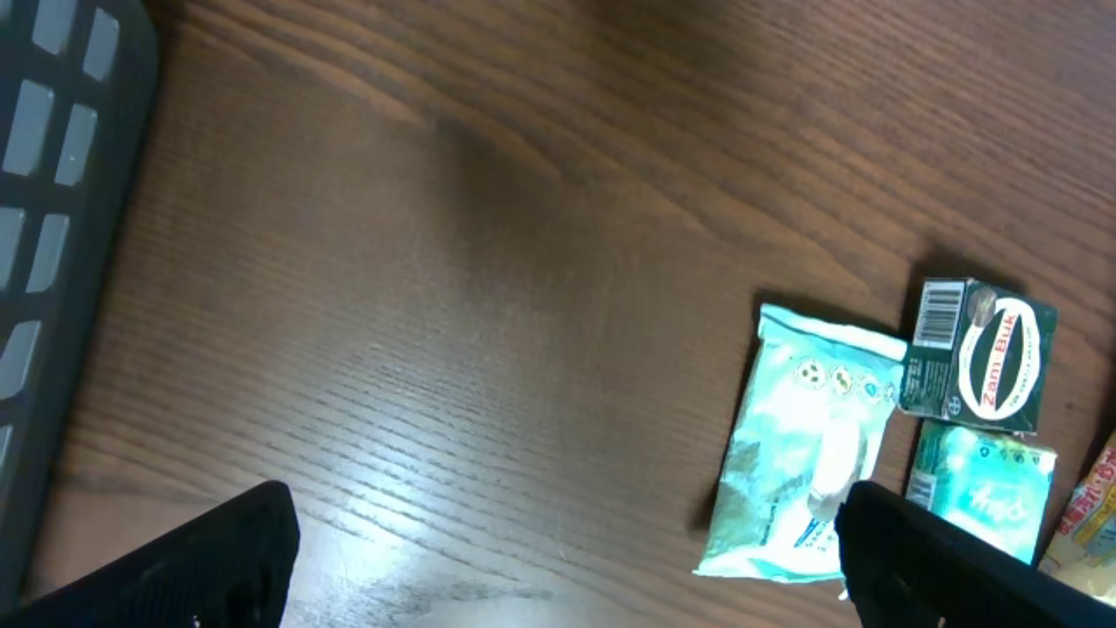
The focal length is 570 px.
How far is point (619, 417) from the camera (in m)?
0.262
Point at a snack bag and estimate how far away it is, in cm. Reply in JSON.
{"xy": [1078, 560], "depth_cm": 28.4}
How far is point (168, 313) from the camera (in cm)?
23.7
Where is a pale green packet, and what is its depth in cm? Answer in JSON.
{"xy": [827, 374], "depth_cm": 24.4}
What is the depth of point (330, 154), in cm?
24.2
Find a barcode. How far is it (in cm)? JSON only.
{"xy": [939, 311], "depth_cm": 25.9}
